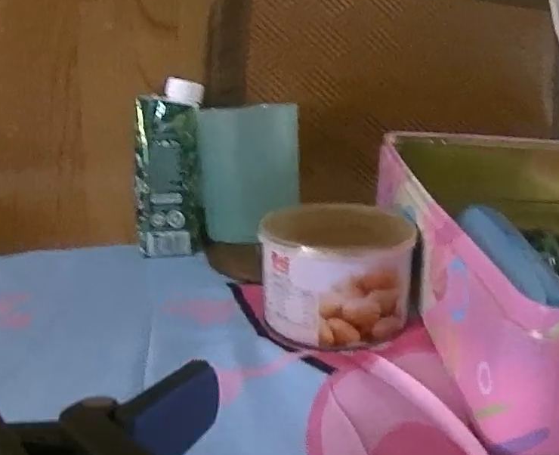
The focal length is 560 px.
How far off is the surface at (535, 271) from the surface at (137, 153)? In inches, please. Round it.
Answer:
12 inches
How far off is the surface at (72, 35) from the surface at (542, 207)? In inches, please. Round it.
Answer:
18 inches
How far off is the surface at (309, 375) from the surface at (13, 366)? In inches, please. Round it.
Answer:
6 inches
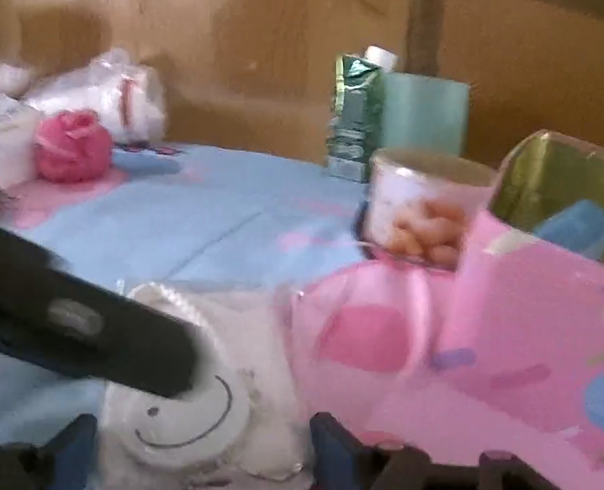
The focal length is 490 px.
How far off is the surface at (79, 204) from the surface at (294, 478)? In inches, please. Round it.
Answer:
11 inches
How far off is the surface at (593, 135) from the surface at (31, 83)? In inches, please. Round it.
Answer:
29 inches
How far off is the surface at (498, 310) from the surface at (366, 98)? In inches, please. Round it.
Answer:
13 inches
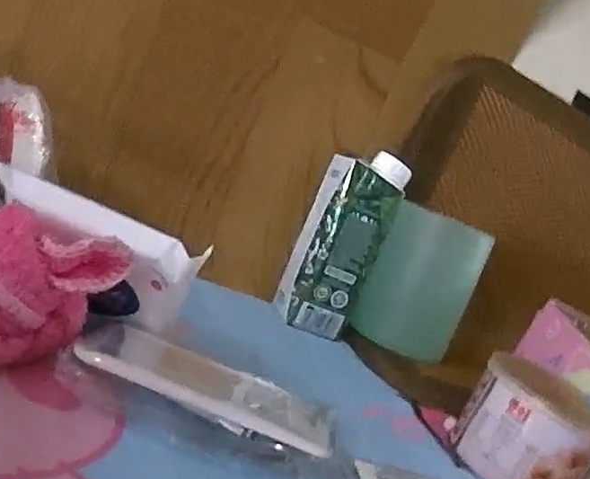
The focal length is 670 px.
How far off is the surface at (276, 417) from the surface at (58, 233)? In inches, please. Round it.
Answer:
5 inches
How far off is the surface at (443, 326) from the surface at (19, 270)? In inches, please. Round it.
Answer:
13 inches
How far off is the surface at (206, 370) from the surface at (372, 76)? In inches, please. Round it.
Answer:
12 inches
